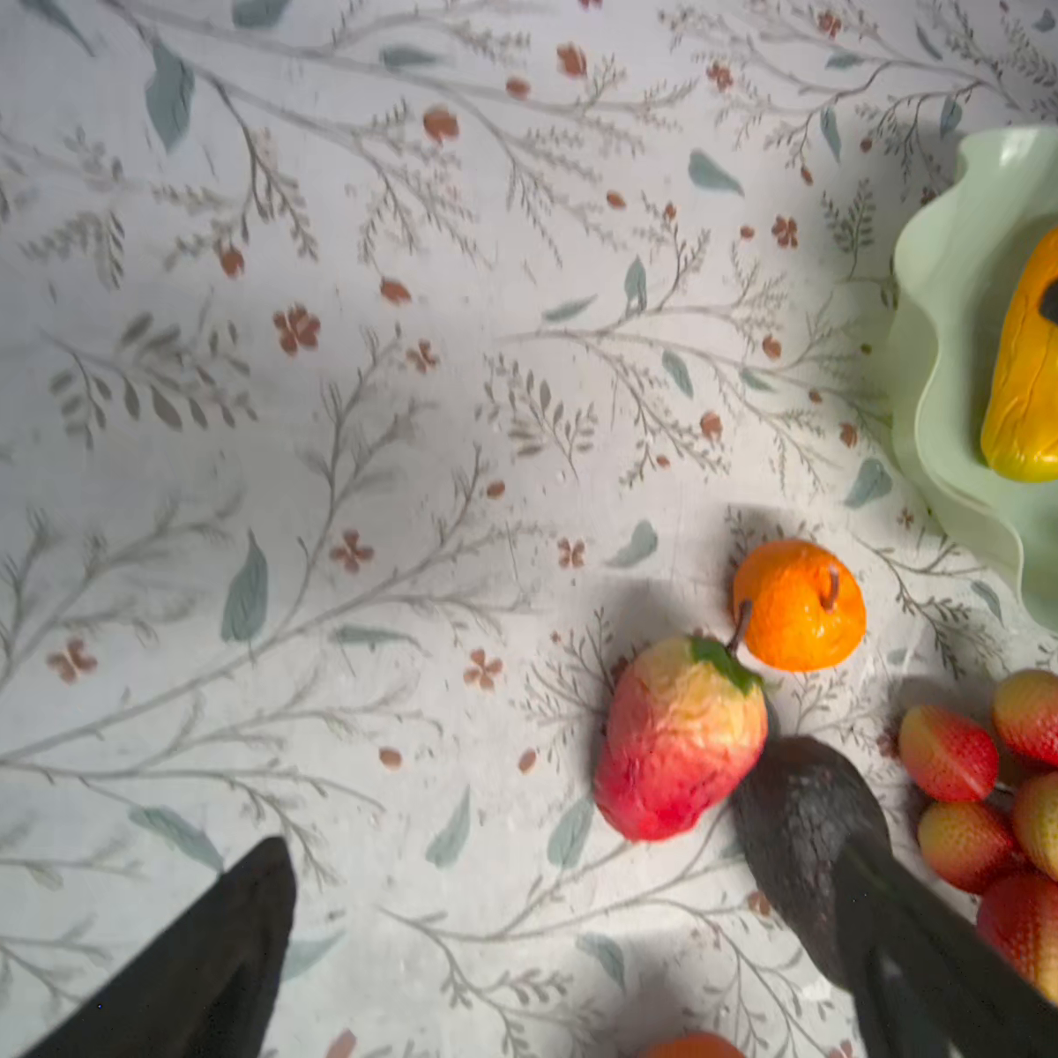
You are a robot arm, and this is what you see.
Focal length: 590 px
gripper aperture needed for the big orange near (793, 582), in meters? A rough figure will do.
I'd estimate 0.04 meters.

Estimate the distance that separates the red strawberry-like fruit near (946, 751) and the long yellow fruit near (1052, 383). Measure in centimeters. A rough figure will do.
17 centimeters or so.

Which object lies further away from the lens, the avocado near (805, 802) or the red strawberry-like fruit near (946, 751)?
It's the red strawberry-like fruit.

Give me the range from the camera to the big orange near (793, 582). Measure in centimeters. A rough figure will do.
Close to 23 centimeters.

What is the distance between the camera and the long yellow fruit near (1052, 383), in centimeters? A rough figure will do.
28 centimeters or so.

